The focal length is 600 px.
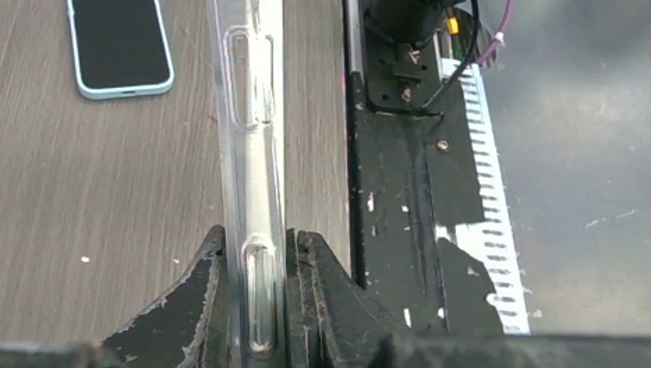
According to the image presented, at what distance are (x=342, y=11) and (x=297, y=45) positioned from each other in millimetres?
72

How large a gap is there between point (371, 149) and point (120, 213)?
21.1cm

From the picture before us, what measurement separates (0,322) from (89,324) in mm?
55

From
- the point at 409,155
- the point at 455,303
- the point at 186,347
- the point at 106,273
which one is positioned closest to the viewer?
the point at 186,347

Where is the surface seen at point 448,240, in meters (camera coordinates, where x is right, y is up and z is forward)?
(0.095, -0.044, 0.483)

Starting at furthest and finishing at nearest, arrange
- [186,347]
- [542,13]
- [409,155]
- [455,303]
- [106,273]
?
[542,13] → [409,155] → [455,303] → [106,273] → [186,347]

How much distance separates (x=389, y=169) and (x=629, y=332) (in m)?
0.224

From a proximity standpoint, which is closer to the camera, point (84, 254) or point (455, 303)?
point (84, 254)

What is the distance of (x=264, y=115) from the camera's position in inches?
4.48

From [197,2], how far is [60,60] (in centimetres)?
13.6

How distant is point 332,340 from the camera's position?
0.255 ft

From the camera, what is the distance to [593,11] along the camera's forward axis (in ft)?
2.201

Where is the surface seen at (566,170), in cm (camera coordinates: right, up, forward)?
(21.3, 1.2, 55.2)

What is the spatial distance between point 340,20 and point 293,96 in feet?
0.358

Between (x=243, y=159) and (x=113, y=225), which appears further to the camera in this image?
(x=113, y=225)

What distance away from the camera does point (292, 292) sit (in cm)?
10.2

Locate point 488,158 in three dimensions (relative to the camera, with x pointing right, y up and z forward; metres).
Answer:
(0.141, 0.023, 0.536)

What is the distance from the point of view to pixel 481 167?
0.529 meters

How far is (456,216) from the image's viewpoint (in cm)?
49.8

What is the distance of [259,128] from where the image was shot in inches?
4.46

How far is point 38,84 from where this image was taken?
460 mm

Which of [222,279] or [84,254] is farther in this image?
[84,254]

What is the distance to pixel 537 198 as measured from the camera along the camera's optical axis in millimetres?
529
